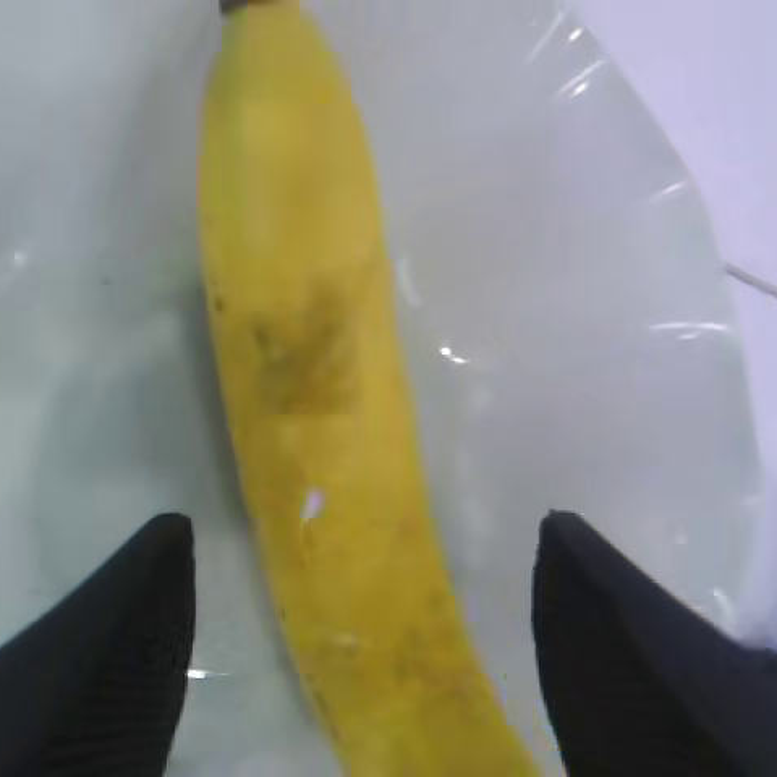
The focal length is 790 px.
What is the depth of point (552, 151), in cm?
22.8
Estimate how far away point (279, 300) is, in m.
0.15
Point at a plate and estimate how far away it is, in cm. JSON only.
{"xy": [25, 389], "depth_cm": 16.1}
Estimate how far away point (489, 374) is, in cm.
21.5
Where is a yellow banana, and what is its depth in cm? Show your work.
Pixel: (400, 692)
Edge pixels: (231, 429), (406, 382)
Apparent size = √((406 − 231)² + (429 − 382)²) = 181 px
Actual size ≈ 3.8 cm
Distance = focal length × actual size ÷ apparent size = 790 × 3.8 ÷ 181 = 16.6 cm
